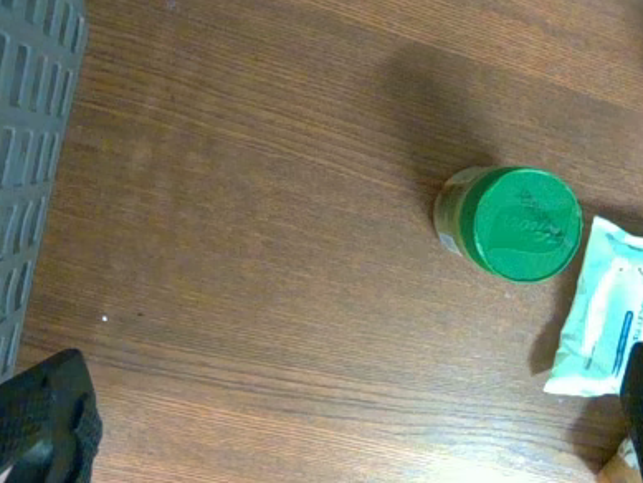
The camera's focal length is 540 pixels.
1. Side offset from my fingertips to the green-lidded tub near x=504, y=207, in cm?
Right: 7.9 centimeters.
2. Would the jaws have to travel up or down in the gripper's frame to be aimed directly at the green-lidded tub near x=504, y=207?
Down.
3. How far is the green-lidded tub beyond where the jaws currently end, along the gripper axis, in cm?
Around 19.1 centimeters.
